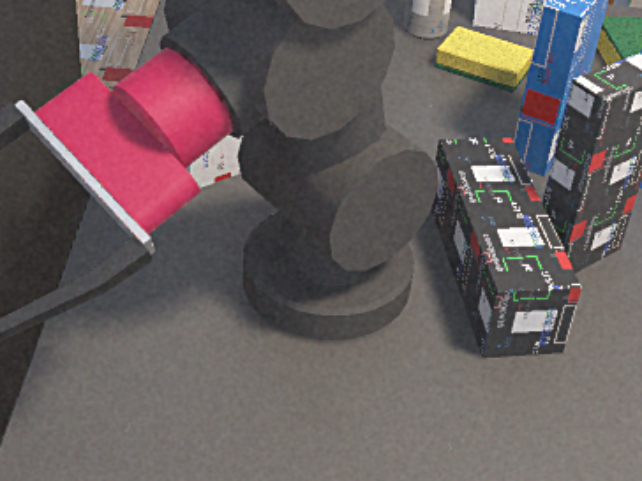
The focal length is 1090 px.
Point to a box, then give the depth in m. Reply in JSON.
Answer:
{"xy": [604, 155], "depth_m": 0.886}

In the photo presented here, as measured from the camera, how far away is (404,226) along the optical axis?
86.2 centimetres

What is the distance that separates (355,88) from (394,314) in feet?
0.762

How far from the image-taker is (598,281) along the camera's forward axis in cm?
97.0

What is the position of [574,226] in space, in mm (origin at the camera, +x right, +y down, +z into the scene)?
(217, -12, 922)

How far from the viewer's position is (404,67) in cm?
123.1

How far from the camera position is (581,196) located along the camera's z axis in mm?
902

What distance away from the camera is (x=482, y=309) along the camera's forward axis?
88.0 cm

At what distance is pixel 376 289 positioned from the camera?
2.920ft

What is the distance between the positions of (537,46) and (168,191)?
1.501 ft

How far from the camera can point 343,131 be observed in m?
0.781

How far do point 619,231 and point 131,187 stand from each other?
1.598 ft

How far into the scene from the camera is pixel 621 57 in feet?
4.015

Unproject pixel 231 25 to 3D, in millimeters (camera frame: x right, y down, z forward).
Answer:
(-57, -139, 704)
